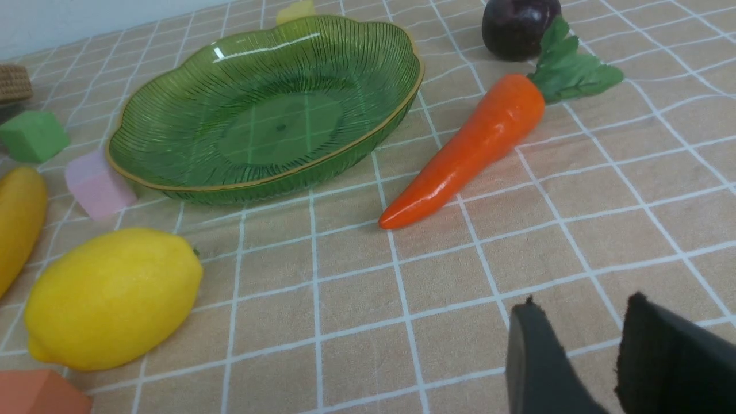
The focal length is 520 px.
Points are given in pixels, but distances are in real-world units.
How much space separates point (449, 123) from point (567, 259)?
0.16 metres

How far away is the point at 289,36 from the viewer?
1.621ft

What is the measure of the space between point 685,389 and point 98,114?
1.890 ft

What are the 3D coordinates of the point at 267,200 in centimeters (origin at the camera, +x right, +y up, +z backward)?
(-7.9, 1.1, -37.0)

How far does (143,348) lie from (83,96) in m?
0.42

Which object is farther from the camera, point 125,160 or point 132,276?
point 125,160

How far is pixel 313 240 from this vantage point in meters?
0.33

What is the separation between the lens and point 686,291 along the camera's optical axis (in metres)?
0.25

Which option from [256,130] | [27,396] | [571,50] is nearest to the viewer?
[27,396]

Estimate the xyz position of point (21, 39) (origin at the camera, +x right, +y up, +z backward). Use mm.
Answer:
(-494, 245, -720)

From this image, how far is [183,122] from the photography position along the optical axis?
465mm

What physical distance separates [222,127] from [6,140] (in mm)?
200

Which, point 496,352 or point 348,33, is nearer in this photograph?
point 496,352

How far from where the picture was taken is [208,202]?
14.03 inches

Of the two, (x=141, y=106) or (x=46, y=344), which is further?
(x=141, y=106)

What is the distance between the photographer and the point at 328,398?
24.8 cm

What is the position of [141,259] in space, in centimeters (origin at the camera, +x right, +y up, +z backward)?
(-11.9, -2.1, -26.3)

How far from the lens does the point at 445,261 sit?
0.29 metres

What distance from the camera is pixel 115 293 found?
253mm

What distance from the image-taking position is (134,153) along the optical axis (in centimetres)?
41.1

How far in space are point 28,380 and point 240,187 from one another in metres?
0.15

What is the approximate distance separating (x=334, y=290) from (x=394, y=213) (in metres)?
0.06

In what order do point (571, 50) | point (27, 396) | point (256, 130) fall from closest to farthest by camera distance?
1. point (27, 396)
2. point (571, 50)
3. point (256, 130)
